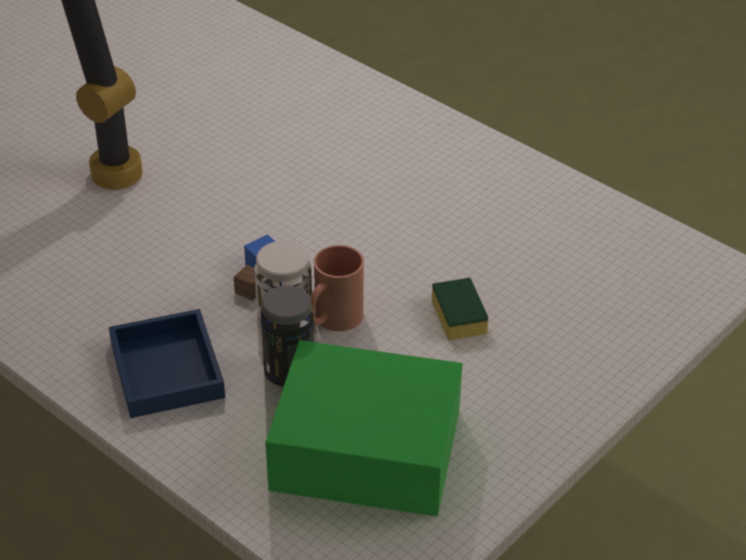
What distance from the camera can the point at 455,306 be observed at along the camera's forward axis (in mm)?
2019

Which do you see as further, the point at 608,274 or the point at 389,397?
the point at 608,274

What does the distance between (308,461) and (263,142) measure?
0.746 metres

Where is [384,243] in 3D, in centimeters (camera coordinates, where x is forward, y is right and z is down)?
(217.1, 1.7, -5.5)

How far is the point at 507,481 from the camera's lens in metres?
1.827

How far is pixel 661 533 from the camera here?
8.376 ft

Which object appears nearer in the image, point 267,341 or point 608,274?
point 267,341

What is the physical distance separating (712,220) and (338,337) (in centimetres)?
143.7

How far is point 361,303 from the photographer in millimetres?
2021

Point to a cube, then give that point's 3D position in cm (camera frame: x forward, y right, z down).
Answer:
(245,283), at (205.7, -17.8, 0.5)

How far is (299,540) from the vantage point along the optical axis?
5.758ft

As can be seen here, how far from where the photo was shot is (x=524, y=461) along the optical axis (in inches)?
72.87

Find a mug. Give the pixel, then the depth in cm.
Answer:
[338, 288], 197.5 cm

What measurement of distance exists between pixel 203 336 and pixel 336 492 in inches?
12.56

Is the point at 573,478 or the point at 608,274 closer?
the point at 573,478

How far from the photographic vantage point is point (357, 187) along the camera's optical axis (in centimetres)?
227.0

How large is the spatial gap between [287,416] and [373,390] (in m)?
0.113

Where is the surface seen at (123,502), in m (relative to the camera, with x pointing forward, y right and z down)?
(2.597, -0.440, 0.394)

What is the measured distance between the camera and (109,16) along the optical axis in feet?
8.665
